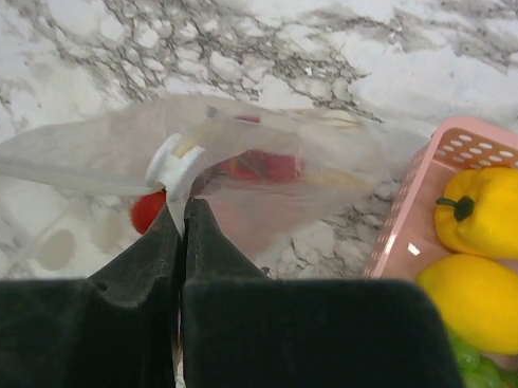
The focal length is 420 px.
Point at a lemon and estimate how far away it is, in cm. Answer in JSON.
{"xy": [484, 301], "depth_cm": 29.9}
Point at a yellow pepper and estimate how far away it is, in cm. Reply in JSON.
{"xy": [489, 208], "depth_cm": 29.8}
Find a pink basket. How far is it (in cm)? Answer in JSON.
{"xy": [465, 143], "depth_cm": 31.7}
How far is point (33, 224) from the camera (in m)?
0.433
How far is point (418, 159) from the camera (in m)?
0.340
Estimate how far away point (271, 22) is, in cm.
42.4
